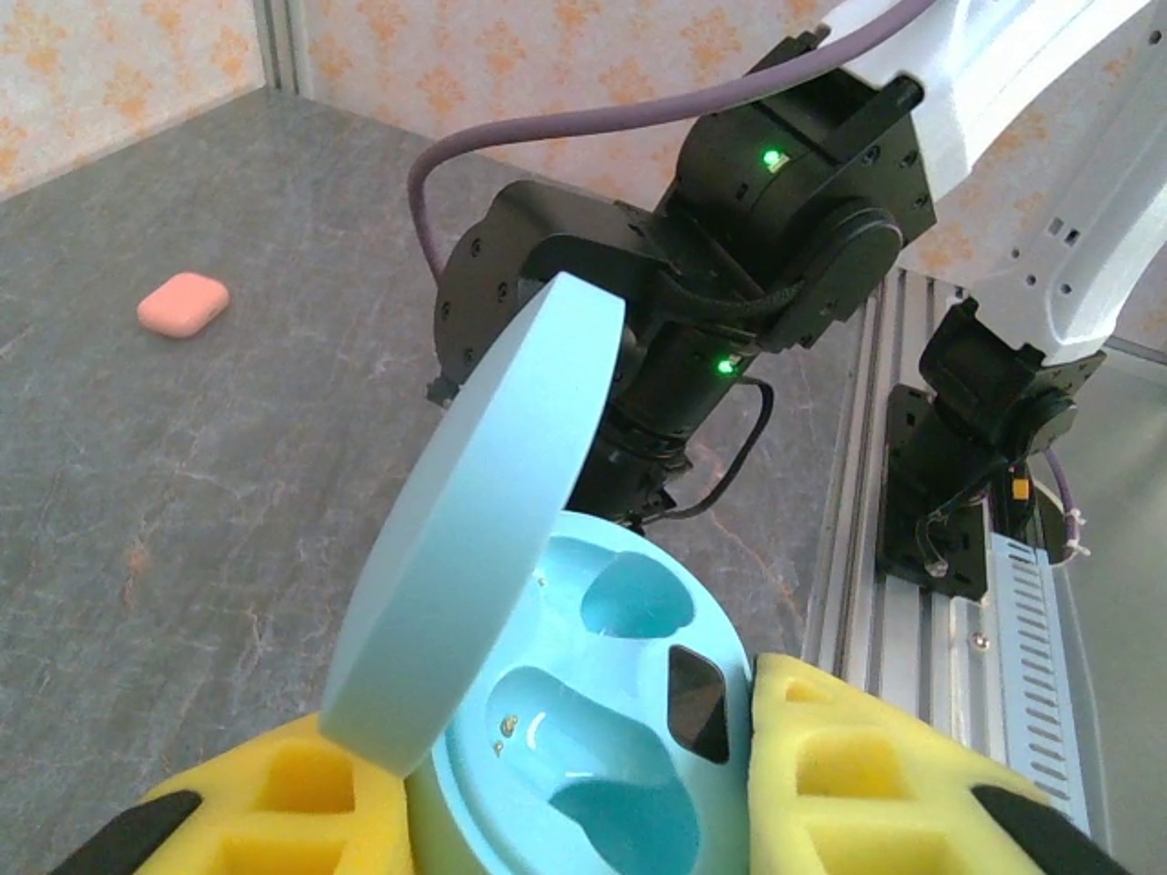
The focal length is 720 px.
- the teal charging case @ (602, 728) or the pink case @ (183, 303) nearer to camera
- the teal charging case
- dist the pink case @ (183, 303) to the lid @ (484, 531)? A rough figure will do. Write numbers in words.
- twenty-one inches
- Does the pink case @ (183, 303) measure less than 1 inch from side to side? Yes or no?
- no
